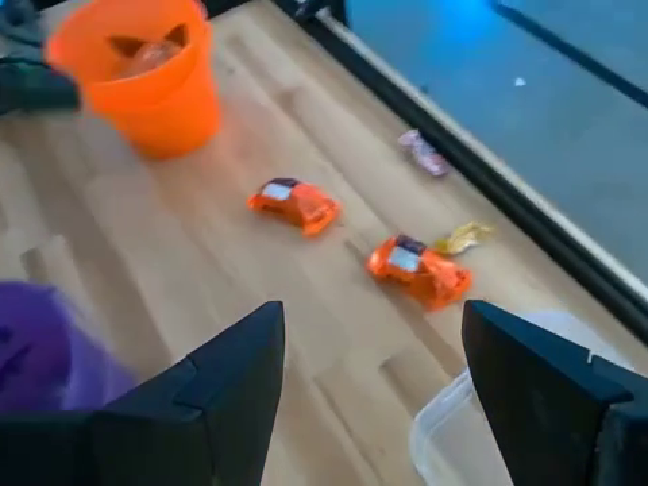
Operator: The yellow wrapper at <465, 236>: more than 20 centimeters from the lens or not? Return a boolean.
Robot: True
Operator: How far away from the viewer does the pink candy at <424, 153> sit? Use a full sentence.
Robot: The image puts the pink candy at <424, 153> at a depth of 45.2 centimeters.
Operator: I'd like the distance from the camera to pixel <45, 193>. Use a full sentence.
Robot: The estimated depth of pixel <45, 193> from the camera is 48.2 centimeters.
